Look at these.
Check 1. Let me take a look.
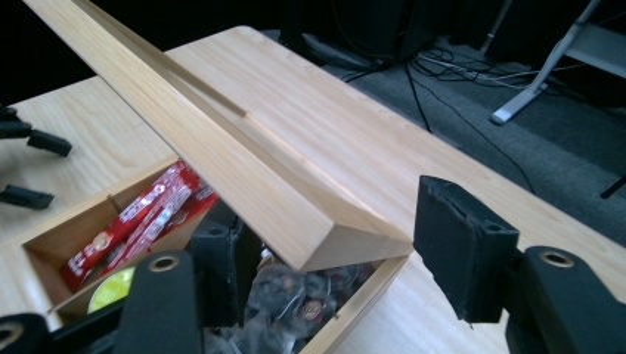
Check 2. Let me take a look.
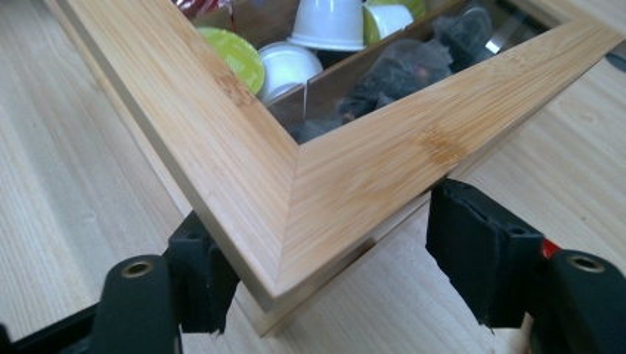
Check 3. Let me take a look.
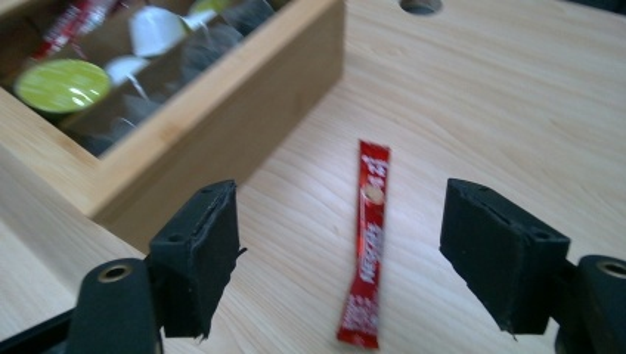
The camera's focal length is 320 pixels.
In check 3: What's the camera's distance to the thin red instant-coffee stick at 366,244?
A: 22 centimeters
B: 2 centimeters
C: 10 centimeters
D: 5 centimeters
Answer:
A
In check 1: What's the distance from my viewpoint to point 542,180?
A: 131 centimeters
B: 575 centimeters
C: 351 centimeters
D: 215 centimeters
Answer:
A
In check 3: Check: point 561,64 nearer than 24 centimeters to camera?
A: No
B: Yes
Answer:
A
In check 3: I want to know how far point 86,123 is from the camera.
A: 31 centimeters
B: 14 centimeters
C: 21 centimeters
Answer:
C
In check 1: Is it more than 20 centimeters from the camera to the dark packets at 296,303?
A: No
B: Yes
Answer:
B
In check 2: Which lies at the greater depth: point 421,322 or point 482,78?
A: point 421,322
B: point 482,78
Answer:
A
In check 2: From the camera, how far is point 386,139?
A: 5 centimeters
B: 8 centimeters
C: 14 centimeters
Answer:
B
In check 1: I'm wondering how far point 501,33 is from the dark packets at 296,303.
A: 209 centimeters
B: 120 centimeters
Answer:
A
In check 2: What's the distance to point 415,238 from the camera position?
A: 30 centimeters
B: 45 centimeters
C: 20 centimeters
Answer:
C
